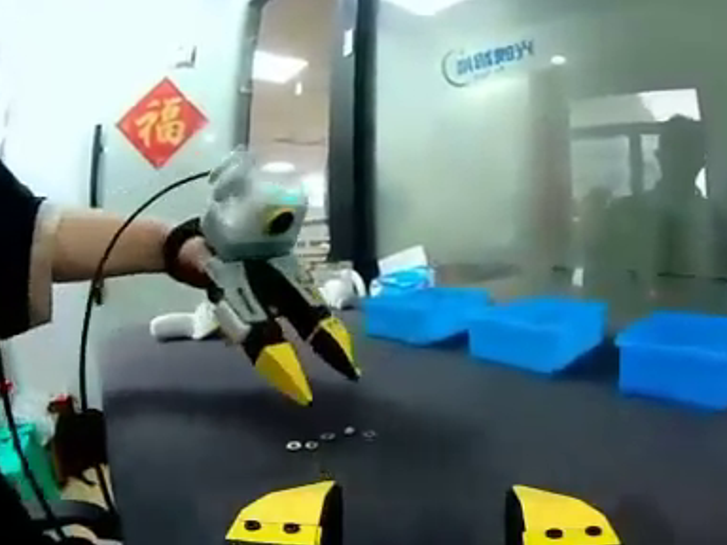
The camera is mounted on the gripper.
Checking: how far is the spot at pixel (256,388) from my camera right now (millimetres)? Maybe 375 millimetres.
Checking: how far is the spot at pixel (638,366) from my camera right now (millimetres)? Maybe 272 millimetres.
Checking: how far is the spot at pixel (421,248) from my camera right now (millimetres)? Maybe 868 millimetres.
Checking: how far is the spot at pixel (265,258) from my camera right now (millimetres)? Maybe 328 millimetres.
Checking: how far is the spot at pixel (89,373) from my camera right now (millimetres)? Maybe 1477 millimetres.
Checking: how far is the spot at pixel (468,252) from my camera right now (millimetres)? Maybe 840 millimetres.
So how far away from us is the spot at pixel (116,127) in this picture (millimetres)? I'd say 1510 millimetres.
